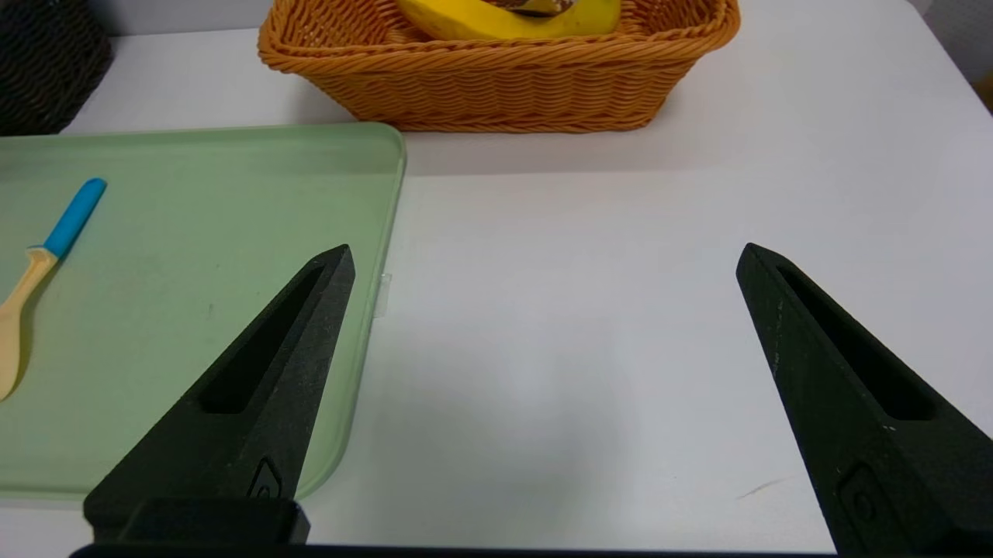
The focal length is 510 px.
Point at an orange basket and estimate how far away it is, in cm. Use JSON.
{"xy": [577, 84], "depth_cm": 31.7}
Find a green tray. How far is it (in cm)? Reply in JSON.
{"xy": [229, 202], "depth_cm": 35.6}
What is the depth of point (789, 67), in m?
0.394
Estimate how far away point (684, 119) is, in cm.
37.0
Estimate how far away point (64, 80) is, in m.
0.423
